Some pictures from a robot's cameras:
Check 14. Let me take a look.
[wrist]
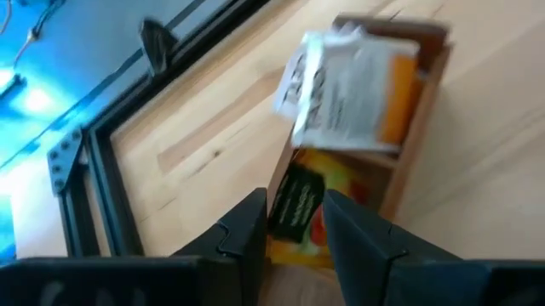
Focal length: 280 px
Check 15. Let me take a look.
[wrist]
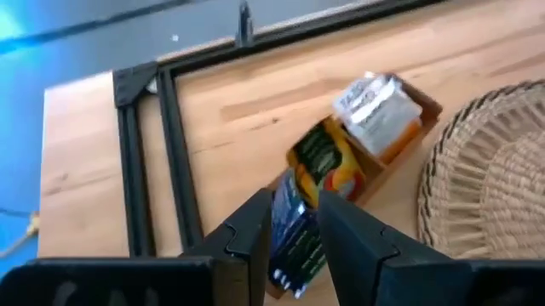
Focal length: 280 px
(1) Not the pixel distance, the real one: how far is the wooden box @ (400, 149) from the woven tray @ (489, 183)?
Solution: 11.1 centimeters.
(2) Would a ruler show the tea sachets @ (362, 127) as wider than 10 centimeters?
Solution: No.
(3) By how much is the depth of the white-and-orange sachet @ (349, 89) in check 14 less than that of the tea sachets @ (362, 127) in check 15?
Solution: 10.4 centimeters.
